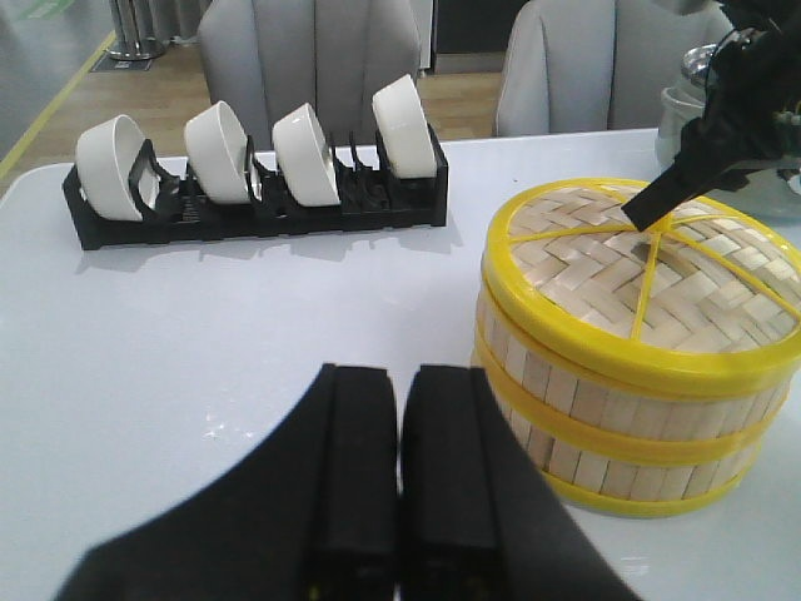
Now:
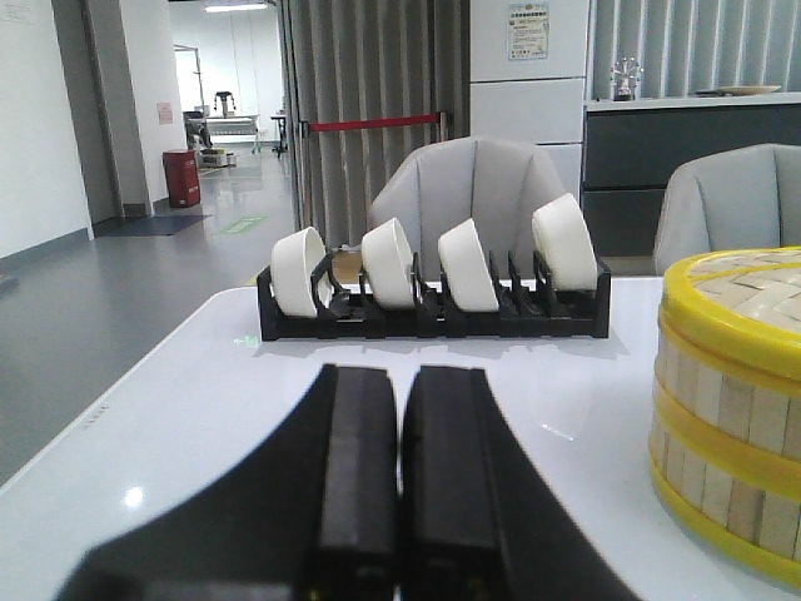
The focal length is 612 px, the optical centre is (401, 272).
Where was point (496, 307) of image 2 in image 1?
[337, 201]
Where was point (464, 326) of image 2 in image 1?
[305, 222]
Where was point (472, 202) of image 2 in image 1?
[315, 23]
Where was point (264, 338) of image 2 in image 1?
[85, 248]
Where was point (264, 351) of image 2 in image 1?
[88, 265]
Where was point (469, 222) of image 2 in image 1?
[304, 107]
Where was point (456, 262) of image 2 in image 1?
[292, 159]
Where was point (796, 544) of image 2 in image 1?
[576, 474]
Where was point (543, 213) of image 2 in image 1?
[382, 100]
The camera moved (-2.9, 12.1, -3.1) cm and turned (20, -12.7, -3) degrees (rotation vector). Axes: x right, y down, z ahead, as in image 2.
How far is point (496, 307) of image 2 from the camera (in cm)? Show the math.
Same point in image 1: (337, 201)
Lens distortion: small
With the camera's turn undone = (337, 201) rotated by (-20, 12.7, 3) degrees = (473, 419)
Parallax in y = 419 − 307 = 112 px
Pixels from centre = 419 − 272 = 147 px
Depth = (focal length × move down − pixels from centre × move ahead) / parallax = (612 × 12.1 − 147 × (-3.1)) / 112 = (7405.2 − (-455.7)) / 112 = 7860.9 / 112 = 70.2 cm
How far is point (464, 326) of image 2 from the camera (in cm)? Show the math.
Same point in image 1: (305, 222)
Lens distortion: small
With the camera's turn undone = (305, 222) rotated by (-20, 12.7, 3) degrees = (439, 438)
Parallax in y = 438 − 326 = 112 px
Pixels from centre = 438 − 272 = 166 px
Depth = (focal length × move down − pixels from centre × move ahead) / parallax = (612 × 12.1 − 166 × (-3.1)) / 112 = (7405.2 − (-514.6)) / 112 = 7919.8 / 112 = 70.7 cm
